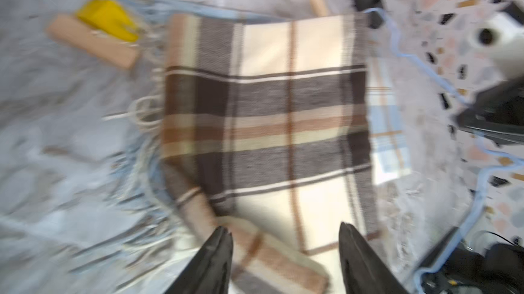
What left-right shift would put the TCP in line with the yellow block at <101, 14>? Give it in millimetres.
Answer: Left: 195 mm.
Still short of the brown plaid scarf at <264, 146> after the jaws advance 72 mm straight ahead? Answer yes or no.
Answer: Yes.
Which side of the fingers is the brown plaid scarf at <264, 146> on, and how far over? Give it in millimetres.
Answer: Left: 27 mm.
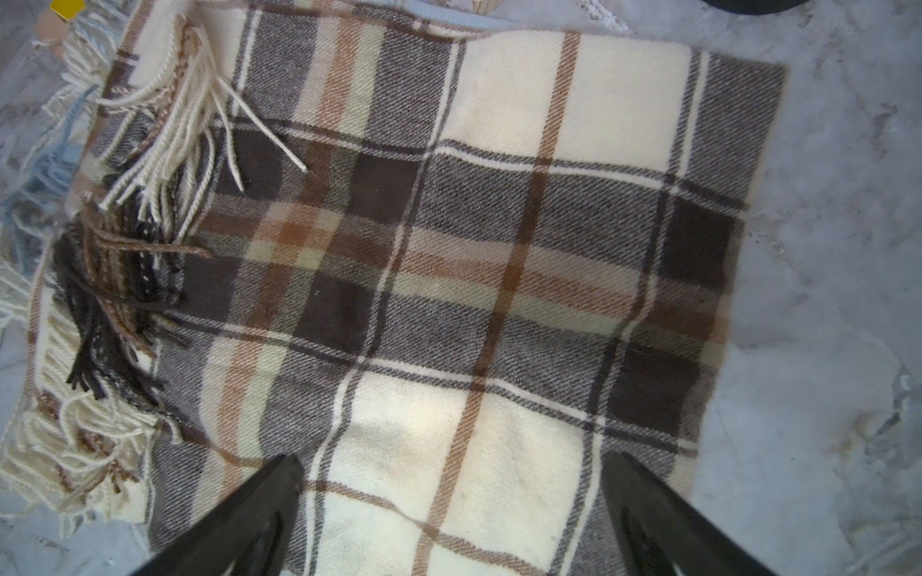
What left-right shift would put the TCP in line with the brown plaid scarf at <449, 315>? Give it in millimetres.
Answer: Left: 4 mm.
Still short of the brown plaid scarf at <449, 315> after the jaws advance 140 mm straight ahead? Answer yes or no.
Answer: No.
